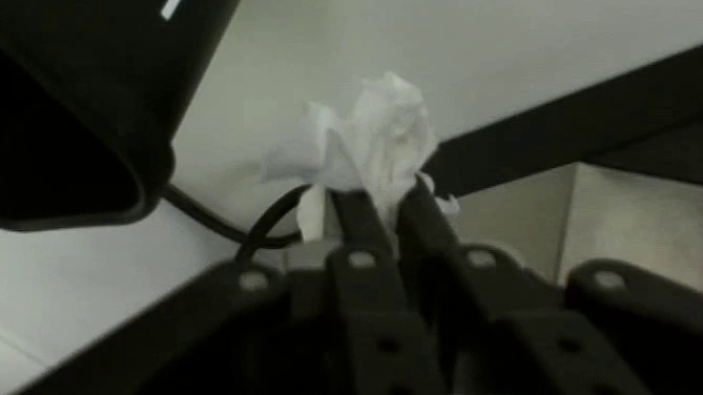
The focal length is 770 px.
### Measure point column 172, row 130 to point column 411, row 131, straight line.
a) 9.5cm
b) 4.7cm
a

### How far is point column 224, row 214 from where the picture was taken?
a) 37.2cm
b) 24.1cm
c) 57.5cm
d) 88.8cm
c

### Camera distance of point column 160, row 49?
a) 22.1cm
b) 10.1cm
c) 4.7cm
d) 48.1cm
a

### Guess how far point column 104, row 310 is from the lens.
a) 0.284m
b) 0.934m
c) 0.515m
c

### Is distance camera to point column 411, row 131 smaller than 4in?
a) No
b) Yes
a

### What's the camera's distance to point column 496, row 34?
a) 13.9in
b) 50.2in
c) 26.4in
a

